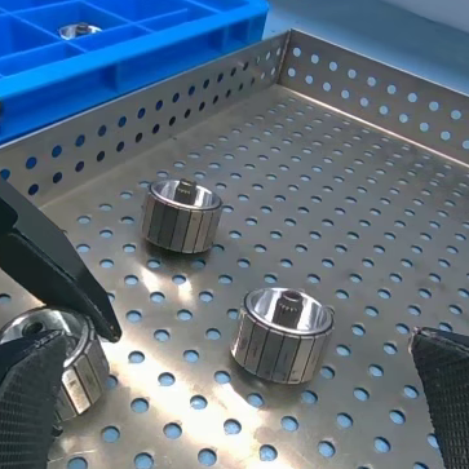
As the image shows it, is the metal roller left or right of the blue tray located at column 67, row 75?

Right

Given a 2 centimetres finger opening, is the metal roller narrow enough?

No

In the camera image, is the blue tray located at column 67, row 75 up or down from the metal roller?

Up

